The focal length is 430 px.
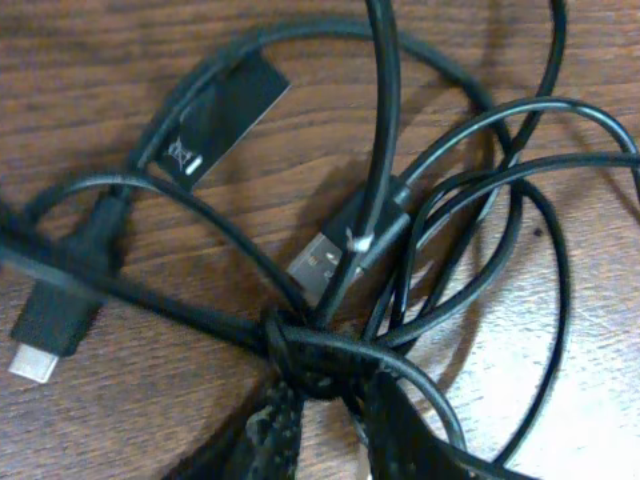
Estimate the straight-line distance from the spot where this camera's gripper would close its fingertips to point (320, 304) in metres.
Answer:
0.020

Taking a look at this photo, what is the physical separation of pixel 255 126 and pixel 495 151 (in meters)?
0.067

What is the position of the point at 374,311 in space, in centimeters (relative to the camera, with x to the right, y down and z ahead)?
(1.4, 1.8, 11.1)

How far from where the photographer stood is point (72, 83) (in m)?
0.094

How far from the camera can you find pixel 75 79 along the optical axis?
9.4cm

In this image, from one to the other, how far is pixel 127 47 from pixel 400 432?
0.095 m

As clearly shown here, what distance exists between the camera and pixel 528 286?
0.416ft

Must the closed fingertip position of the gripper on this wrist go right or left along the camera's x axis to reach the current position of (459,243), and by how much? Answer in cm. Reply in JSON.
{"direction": "right", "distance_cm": 3.4}

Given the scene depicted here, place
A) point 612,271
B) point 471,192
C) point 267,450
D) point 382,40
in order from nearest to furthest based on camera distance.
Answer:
point 267,450
point 382,40
point 471,192
point 612,271

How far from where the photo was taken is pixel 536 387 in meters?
0.130

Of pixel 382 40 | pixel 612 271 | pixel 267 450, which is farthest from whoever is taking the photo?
pixel 612 271

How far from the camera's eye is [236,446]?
63 mm

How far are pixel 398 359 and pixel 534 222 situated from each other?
63 mm

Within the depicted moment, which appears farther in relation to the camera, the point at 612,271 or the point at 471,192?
the point at 612,271

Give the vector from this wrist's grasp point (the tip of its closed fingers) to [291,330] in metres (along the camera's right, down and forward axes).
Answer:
(-0.011, -0.014, 0.001)

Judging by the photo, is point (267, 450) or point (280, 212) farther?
point (280, 212)

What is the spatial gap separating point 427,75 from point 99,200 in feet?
0.282

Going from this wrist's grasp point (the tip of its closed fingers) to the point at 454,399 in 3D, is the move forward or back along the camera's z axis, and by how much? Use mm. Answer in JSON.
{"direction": "forward", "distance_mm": 28}

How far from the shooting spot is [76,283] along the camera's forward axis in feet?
0.307

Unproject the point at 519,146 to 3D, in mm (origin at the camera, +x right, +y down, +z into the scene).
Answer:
(56, -26, 119)

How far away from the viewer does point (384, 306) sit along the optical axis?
111 mm

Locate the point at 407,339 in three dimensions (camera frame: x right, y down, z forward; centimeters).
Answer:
(2.2, 2.5, 10.7)

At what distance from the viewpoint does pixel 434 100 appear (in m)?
0.115

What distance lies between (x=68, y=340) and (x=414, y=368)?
0.076m

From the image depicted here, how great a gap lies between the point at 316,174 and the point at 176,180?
3.3 centimetres

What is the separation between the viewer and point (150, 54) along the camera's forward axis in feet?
0.319

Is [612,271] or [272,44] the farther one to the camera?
[612,271]
